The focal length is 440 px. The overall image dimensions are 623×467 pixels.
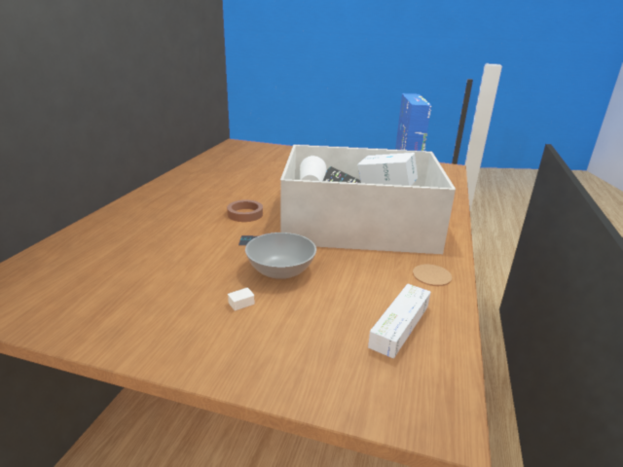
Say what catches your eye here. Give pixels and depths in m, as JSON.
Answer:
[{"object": "bowl", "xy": [280, 254], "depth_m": 1.017}, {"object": "block", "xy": [240, 299], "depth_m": 0.840}, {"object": "box", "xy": [398, 321], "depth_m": 0.769}, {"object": "coaster", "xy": [432, 274], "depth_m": 0.974}]

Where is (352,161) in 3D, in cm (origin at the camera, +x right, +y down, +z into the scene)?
(12.1, -21.3, 128.0)

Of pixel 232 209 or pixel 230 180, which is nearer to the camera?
pixel 232 209

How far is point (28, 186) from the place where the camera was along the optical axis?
1.006 meters

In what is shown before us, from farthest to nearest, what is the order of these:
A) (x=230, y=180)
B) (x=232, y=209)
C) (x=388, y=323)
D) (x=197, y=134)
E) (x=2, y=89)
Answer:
1. (x=197, y=134)
2. (x=230, y=180)
3. (x=232, y=209)
4. (x=2, y=89)
5. (x=388, y=323)

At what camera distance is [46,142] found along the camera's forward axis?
1033 millimetres

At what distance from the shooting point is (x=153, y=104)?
1398 mm

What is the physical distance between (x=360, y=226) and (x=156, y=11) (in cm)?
94.1

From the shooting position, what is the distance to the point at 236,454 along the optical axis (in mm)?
1274

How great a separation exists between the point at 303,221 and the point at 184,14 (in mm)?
933

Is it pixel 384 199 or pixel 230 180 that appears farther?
pixel 230 180

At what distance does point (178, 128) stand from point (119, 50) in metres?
0.373

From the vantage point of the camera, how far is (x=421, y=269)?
39.18 inches

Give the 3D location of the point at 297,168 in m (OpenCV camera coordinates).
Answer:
(-0.042, -0.193, 1.302)

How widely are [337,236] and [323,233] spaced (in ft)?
0.112

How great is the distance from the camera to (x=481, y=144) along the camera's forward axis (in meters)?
2.138

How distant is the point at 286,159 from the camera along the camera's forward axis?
1.712 m

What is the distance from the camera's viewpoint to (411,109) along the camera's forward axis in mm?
1217
